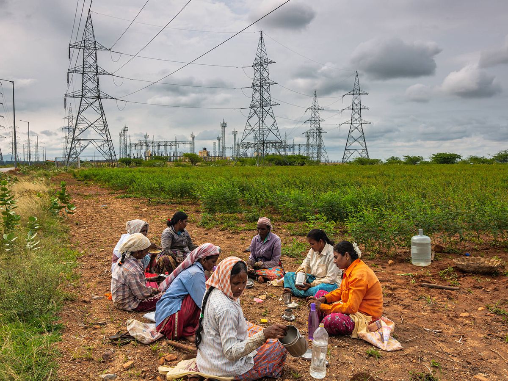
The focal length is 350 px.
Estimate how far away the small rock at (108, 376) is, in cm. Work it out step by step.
Endpoints: (100, 377), (117, 375)
Actual span ≈ 16.3 cm
Apparent span = √((117 − 100)² + (377 − 375)²) = 17 px
Depth = focal length × actual span / apparent span = 350 × 16.3 / 17 = 335.6 cm
